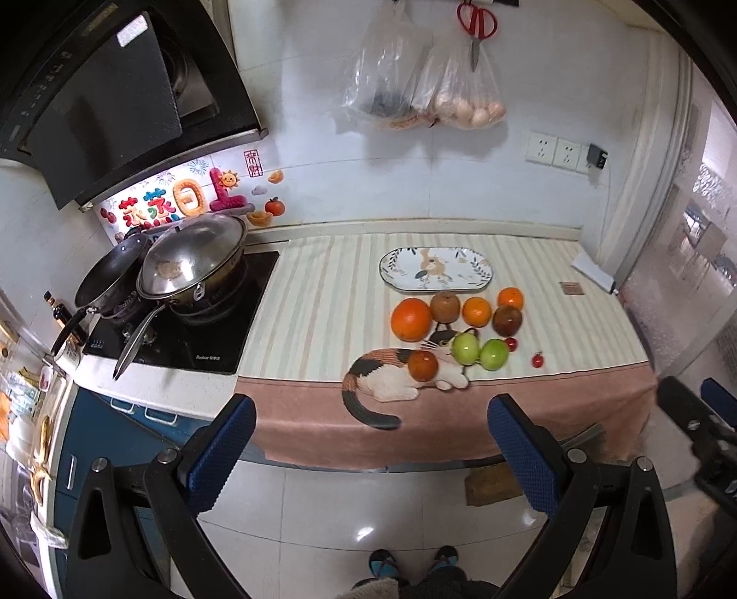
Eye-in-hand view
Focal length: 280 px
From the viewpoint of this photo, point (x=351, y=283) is 67.8 cm away.
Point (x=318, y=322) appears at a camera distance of 60.4 cm.
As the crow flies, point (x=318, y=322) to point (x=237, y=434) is 51.7 cm.
